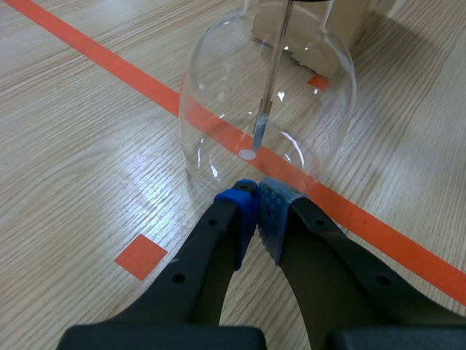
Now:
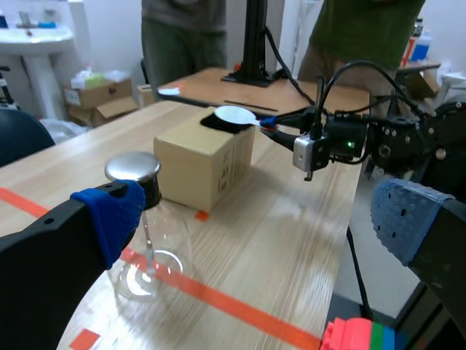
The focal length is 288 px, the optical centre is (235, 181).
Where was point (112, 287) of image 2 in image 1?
[183, 170]
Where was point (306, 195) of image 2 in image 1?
out of view
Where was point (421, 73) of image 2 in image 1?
out of view
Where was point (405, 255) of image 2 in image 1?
on the gripper
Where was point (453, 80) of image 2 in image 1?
out of view
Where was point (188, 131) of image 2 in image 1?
out of view
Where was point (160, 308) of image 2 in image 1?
hidden
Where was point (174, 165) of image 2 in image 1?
out of view
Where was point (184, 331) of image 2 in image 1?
hidden
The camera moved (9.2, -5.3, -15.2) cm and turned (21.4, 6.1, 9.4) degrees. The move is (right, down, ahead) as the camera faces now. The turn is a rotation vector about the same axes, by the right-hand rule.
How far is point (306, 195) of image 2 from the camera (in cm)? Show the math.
In image 1: out of view, so can't triangulate
Depth by eye ≈ 50.0 cm
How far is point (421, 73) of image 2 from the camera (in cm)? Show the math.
In image 1: out of view, so can't triangulate
Depth by eye ≈ 186.1 cm
